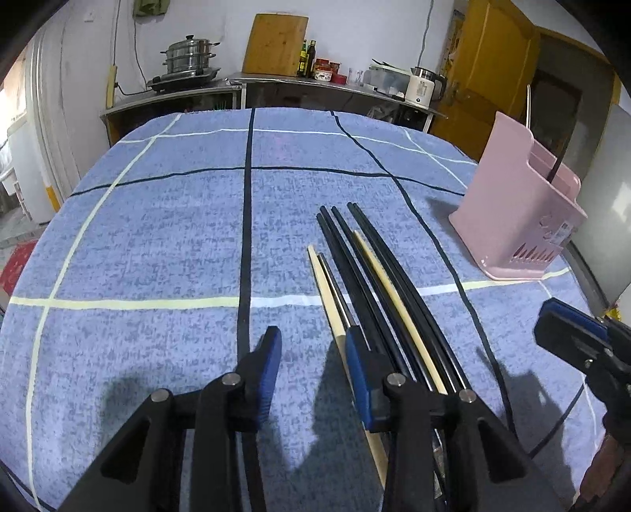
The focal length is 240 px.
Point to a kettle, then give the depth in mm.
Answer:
[424,85], 886 mm

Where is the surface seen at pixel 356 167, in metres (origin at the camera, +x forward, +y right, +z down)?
(0.270, 0.054, -0.125)

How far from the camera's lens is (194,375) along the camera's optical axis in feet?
0.34

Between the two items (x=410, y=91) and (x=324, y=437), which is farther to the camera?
(x=410, y=91)

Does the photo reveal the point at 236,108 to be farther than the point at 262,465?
Yes

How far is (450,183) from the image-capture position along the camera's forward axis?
314 millimetres

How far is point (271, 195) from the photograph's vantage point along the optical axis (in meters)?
0.21

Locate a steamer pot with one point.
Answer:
[189,55]

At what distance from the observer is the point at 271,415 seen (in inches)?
3.89

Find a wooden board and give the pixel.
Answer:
(276, 39)

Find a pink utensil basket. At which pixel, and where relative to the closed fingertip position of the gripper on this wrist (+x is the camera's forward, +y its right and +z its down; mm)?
[517, 213], offset (17, 175, -84)

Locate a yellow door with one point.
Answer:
[485, 75]

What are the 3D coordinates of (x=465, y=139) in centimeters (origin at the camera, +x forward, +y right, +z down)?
(124.5, 106.4, -90.6)

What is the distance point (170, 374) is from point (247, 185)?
17.5 centimetres

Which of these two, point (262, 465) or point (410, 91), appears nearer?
point (262, 465)

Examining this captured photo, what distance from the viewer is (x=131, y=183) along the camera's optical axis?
7.77 inches

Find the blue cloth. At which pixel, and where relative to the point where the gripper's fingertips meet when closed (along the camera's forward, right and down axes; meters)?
(158, 236), offset (0.026, -0.116, -0.060)

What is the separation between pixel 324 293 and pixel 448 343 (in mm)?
90

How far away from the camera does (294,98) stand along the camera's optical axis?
46.32 inches

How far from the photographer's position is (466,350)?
0.13m

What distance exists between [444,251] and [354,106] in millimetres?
1498

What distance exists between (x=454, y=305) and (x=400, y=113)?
1.58 meters

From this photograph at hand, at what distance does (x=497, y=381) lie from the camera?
0.12m
